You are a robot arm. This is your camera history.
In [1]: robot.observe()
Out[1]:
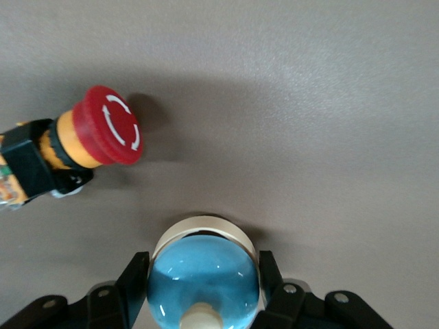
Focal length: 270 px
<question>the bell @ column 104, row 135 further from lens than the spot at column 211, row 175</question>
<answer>nope</answer>
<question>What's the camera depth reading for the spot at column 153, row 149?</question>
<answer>about 145 millimetres</answer>
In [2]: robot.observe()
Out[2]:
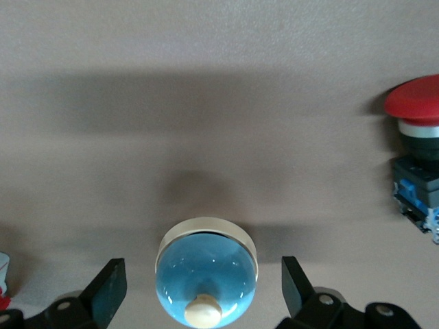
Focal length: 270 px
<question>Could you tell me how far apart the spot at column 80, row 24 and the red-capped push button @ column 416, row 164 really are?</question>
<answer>about 175 millimetres</answer>
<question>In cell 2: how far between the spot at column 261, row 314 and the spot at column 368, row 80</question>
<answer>about 167 millimetres</answer>
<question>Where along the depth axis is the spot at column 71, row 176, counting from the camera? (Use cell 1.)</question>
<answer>about 127 millimetres</answer>
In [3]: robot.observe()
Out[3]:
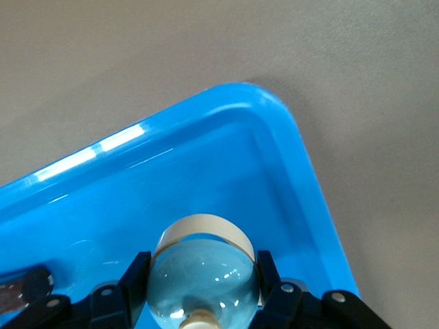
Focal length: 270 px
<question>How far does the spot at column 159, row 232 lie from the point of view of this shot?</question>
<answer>about 206 millimetres</answer>
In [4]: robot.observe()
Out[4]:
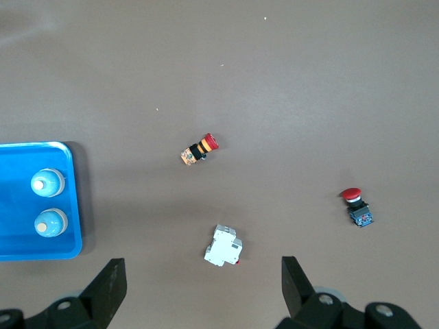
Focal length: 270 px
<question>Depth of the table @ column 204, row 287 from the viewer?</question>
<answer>about 616 millimetres</answer>
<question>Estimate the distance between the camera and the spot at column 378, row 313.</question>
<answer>about 94 millimetres</answer>
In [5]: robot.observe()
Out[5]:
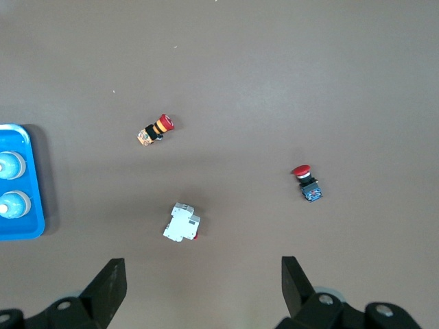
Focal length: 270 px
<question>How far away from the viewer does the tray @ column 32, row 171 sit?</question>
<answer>about 581 millimetres</answer>
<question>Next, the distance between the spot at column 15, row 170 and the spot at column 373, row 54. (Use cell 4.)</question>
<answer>about 818 millimetres</answer>
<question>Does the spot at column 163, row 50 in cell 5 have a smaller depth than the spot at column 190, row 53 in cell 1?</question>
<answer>nope</answer>
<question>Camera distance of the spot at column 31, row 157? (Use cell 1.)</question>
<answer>about 117 millimetres</answer>
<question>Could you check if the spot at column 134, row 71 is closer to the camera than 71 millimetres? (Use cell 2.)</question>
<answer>nope</answer>
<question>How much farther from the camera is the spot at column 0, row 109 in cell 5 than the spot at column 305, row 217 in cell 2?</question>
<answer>430 millimetres</answer>
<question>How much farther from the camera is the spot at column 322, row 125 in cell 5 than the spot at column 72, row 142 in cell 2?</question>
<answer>444 millimetres</answer>
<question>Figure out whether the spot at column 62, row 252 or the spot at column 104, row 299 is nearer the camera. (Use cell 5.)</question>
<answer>the spot at column 104, row 299</answer>
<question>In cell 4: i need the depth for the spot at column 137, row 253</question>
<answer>about 613 millimetres</answer>
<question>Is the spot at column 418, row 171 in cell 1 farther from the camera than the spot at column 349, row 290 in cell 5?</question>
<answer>nope</answer>
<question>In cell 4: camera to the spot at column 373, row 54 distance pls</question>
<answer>about 536 millimetres</answer>
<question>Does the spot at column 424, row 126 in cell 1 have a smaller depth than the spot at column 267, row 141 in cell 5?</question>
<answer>yep</answer>
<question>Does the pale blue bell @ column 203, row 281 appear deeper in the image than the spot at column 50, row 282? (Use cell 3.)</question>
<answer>nope</answer>
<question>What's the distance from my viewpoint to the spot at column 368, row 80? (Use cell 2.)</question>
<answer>about 130 millimetres</answer>
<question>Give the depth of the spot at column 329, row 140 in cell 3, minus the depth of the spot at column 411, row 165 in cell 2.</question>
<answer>46 millimetres</answer>
